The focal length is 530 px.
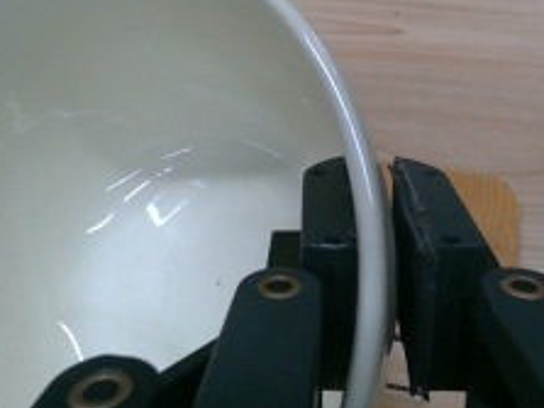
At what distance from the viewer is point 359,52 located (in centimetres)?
23.4

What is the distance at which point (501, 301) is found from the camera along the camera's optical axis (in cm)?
6.4

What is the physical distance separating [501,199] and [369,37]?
0.320 ft

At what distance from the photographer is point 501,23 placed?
0.230 m

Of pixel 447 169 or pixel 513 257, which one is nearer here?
pixel 513 257

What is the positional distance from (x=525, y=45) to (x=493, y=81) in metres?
0.027

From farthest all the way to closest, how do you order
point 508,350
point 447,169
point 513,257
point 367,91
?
1. point 367,91
2. point 447,169
3. point 513,257
4. point 508,350

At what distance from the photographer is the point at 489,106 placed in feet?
0.691

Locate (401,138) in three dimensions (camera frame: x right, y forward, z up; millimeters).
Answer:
(53, 210, 27)

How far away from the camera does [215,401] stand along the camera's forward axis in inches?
2.06

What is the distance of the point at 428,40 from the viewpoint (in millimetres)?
231

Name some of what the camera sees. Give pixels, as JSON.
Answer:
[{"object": "white bowl", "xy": [89, 206]}]

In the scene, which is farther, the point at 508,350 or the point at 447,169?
the point at 447,169

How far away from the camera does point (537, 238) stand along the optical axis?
0.183 metres

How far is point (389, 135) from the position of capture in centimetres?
21.1

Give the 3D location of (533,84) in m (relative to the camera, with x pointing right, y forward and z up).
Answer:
(0.111, 0.213, 0.051)

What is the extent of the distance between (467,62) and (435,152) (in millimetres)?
50

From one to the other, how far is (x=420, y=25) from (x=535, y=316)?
20.3 centimetres
